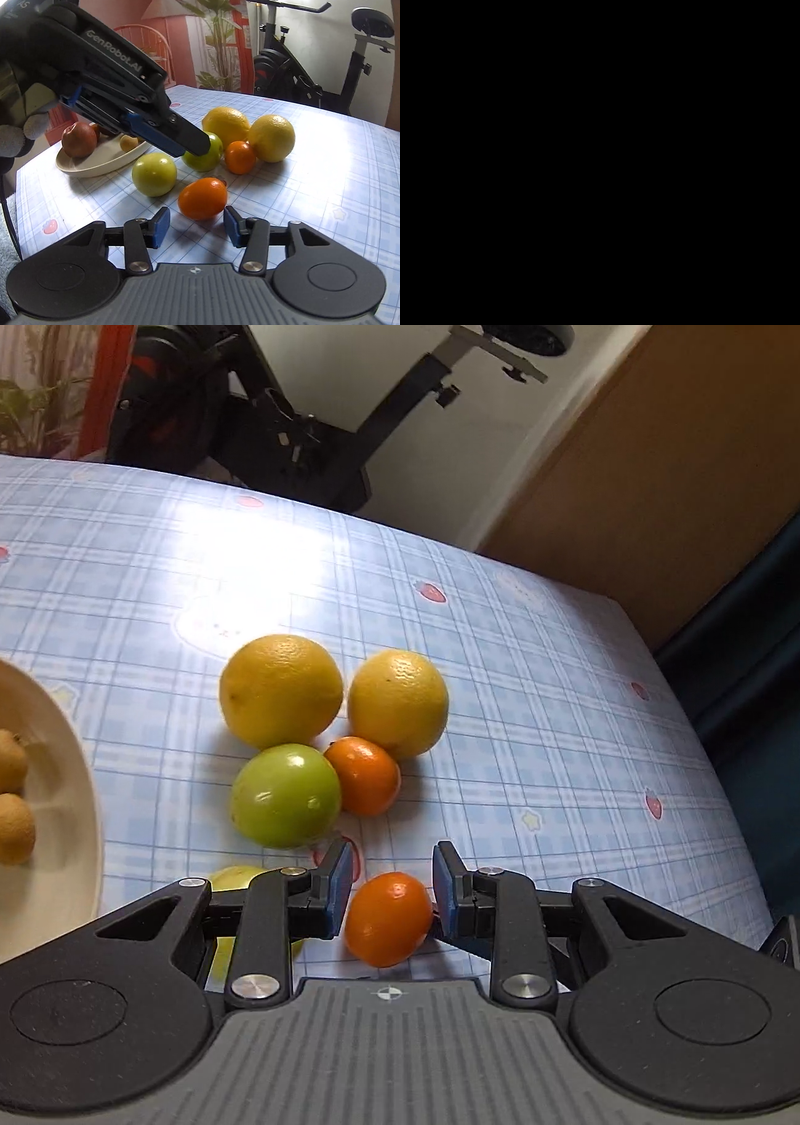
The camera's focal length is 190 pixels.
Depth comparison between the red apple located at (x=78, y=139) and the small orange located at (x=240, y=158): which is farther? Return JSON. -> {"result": "red apple"}
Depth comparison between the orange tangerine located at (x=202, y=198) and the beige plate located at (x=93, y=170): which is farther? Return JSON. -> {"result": "beige plate"}
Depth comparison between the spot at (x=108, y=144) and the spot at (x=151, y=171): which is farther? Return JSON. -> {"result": "spot at (x=108, y=144)"}
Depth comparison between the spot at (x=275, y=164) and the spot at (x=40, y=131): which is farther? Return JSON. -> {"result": "spot at (x=275, y=164)"}
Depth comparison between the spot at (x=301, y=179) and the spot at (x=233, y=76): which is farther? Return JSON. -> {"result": "spot at (x=233, y=76)"}
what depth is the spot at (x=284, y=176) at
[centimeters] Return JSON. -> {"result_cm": 20.5}
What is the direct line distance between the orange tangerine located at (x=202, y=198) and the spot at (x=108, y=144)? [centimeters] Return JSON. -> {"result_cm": 24.9}
